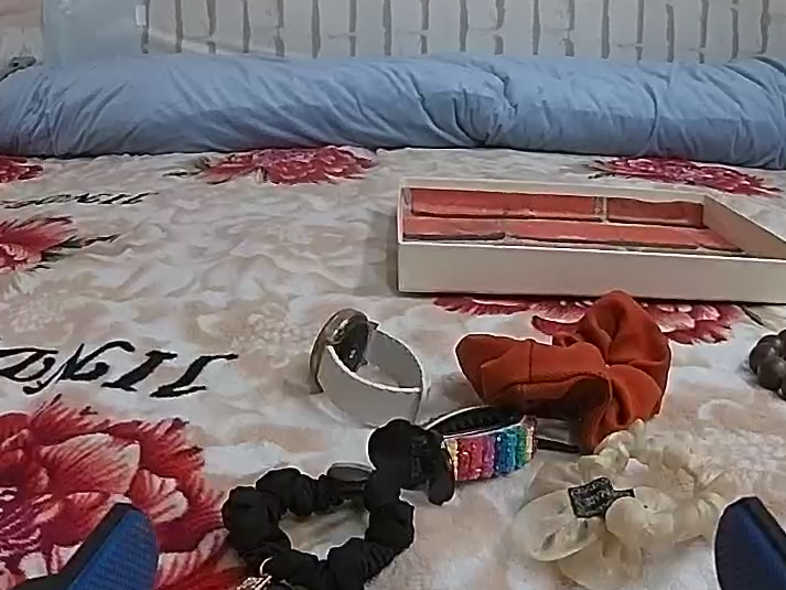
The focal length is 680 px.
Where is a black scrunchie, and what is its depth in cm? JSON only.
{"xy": [281, 493], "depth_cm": 23.6}
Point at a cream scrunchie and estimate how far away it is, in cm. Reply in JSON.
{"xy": [674, 493], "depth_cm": 23.5}
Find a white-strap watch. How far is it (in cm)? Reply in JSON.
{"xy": [367, 388], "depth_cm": 31.0}
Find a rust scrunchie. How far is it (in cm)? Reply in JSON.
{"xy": [600, 374], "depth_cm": 28.2}
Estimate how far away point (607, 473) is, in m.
0.234
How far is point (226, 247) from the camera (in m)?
0.551
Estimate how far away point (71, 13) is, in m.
1.324
